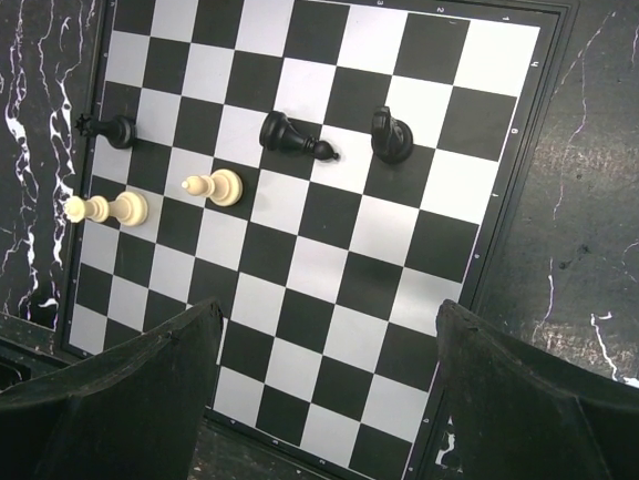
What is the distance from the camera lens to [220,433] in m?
0.319

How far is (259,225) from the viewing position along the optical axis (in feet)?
0.955

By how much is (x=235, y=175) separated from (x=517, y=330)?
7.97 inches

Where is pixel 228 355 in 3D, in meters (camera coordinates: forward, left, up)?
(0.308, 0.065, -0.082)

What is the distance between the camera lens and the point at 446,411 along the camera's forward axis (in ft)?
0.853

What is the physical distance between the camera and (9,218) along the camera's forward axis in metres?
0.406

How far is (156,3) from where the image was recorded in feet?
1.014

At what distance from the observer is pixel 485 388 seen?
9.9 centimetres

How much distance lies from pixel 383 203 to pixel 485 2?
12.1cm

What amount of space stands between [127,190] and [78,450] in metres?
0.291

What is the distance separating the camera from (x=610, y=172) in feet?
0.773

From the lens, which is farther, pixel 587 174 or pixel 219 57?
pixel 219 57

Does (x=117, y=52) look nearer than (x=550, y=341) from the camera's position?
No

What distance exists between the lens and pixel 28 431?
55 millimetres

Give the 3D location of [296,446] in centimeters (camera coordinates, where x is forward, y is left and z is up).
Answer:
(29.5, 1.6, -14.3)

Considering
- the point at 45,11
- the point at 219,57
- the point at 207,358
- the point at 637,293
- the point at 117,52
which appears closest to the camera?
the point at 207,358

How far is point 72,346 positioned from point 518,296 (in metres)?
0.348

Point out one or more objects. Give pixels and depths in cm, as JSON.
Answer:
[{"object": "chessboard", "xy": [341, 261], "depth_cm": 27.3}]
